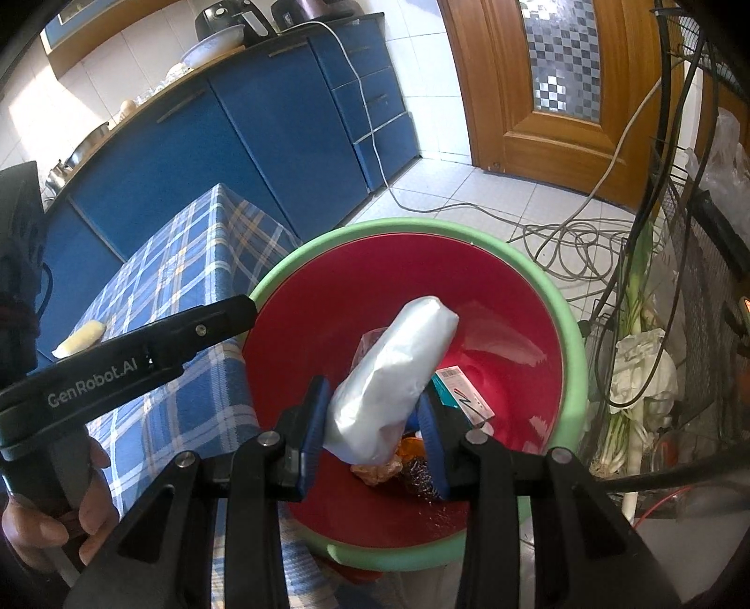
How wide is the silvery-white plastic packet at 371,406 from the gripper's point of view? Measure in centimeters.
2.5

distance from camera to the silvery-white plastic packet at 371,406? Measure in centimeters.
9.8

